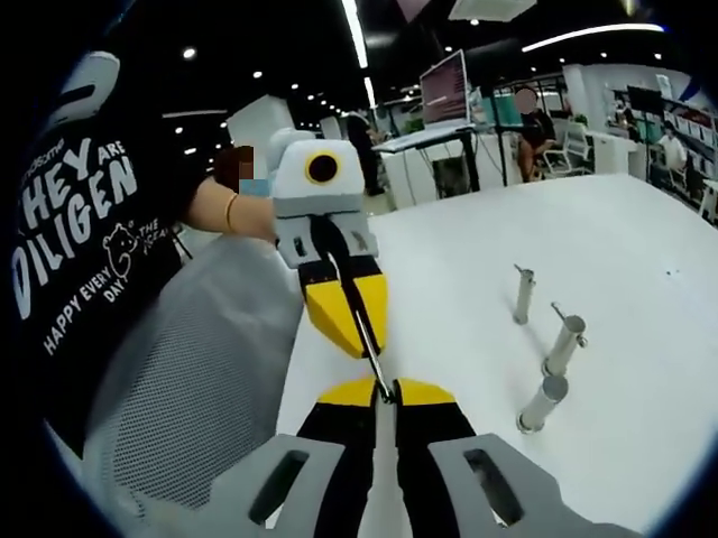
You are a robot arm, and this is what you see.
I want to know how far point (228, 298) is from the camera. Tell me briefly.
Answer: 27.2 cm, roughly.
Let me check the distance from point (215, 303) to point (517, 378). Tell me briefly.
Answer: roughly 34.1 cm
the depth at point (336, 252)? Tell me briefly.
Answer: About 17.6 cm.
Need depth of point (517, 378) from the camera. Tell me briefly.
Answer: Around 16.8 cm.
